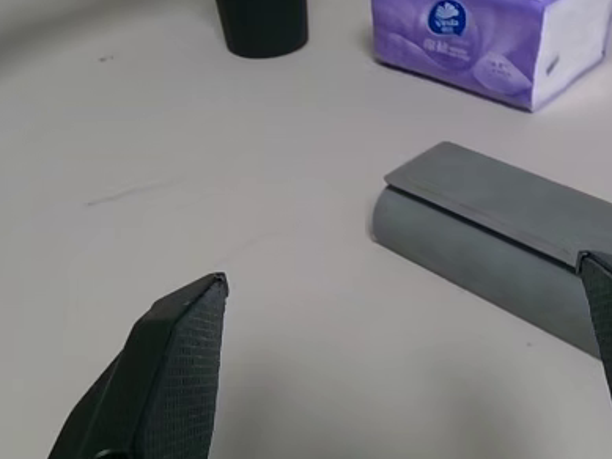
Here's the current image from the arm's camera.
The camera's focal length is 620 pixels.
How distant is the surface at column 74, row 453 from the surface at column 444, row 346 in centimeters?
16.6
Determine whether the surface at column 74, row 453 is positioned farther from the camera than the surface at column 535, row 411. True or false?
false
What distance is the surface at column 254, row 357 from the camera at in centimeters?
23.3
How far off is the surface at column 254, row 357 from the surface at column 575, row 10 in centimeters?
26.1
